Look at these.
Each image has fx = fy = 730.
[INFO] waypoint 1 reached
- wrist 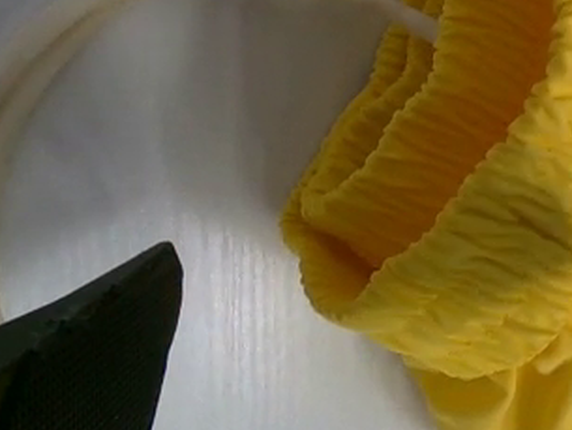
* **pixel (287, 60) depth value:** 17.3 centimeters.
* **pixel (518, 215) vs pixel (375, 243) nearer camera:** Pixel (518, 215).
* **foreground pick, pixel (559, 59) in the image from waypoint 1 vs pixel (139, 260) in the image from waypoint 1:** Pixel (559, 59) in the image from waypoint 1.
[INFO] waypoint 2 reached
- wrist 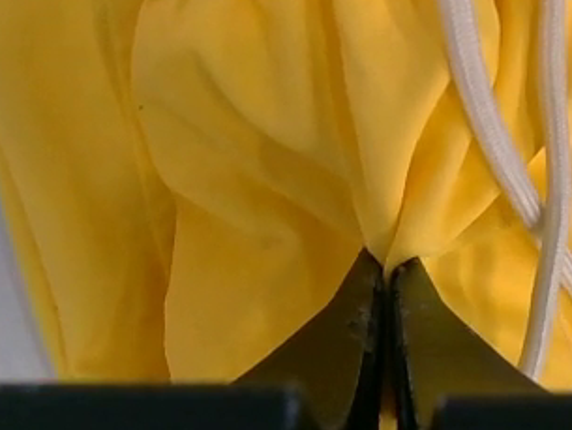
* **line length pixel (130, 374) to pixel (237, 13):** 9.0 centimeters.
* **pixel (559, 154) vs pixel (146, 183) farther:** Pixel (146, 183).
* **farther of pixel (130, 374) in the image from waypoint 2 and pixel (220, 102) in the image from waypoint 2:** Pixel (130, 374) in the image from waypoint 2.
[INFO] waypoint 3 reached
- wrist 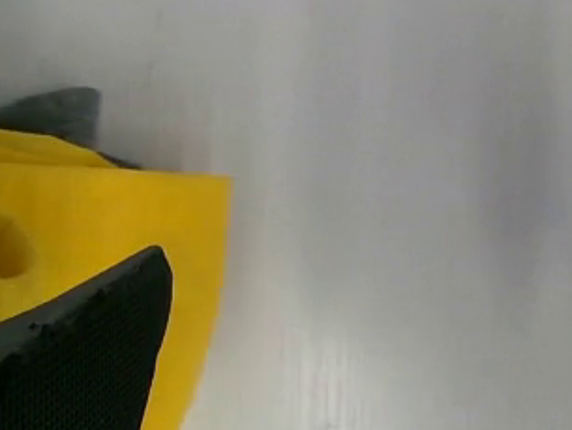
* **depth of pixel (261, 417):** 35.3 centimeters.
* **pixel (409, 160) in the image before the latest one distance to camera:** 13.4 centimeters.
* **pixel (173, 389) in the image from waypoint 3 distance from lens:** 30.6 centimeters.
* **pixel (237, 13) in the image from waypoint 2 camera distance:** 13.6 centimeters.
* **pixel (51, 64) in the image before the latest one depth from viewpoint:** 16.0 centimeters.
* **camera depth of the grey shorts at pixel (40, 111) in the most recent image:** 31.4 centimeters.
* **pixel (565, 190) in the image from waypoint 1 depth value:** 13.4 centimeters.
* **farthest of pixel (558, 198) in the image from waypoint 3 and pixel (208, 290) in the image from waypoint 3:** Pixel (558, 198) in the image from waypoint 3.
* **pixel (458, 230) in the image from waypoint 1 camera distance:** 13.2 centimeters.
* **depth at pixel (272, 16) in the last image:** 36.9 centimeters.
